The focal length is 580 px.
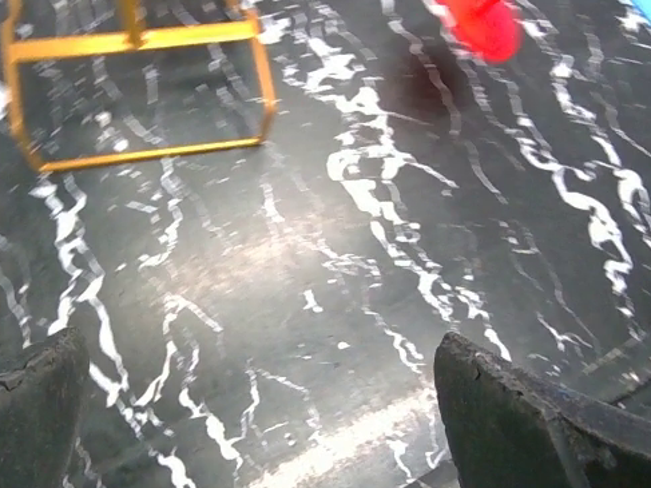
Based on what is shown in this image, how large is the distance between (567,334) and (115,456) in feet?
1.029

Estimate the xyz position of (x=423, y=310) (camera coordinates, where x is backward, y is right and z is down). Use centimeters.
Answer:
(-39.8, 6.5, 4.6)

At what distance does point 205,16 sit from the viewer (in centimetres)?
41.2

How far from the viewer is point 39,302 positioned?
341 mm

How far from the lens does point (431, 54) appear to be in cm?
44.7

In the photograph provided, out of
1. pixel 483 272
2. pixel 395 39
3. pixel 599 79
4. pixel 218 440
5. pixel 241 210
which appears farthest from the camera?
pixel 599 79

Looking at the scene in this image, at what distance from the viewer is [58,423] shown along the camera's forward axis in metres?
0.121

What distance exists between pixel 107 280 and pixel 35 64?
0.155m

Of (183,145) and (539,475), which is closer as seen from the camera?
(539,475)

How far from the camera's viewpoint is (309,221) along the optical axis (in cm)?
39.4

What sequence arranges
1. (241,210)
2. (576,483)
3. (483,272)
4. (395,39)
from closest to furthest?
(576,483)
(241,210)
(483,272)
(395,39)

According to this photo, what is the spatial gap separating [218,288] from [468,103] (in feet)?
0.756

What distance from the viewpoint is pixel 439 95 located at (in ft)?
1.443

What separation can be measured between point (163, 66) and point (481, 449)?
353 millimetres

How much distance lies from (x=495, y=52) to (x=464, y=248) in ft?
0.421

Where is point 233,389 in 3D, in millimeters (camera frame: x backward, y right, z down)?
(-356, -58, 92)

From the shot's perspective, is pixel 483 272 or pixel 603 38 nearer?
pixel 483 272

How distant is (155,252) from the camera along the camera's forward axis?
36.5 cm

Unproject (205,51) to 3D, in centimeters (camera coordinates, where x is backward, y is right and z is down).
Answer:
(-40.6, -8.5, -13.5)

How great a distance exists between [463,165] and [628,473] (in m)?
0.373

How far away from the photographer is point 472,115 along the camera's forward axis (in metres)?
0.442

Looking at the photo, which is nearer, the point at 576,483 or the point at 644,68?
the point at 576,483

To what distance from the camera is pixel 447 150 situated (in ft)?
1.413
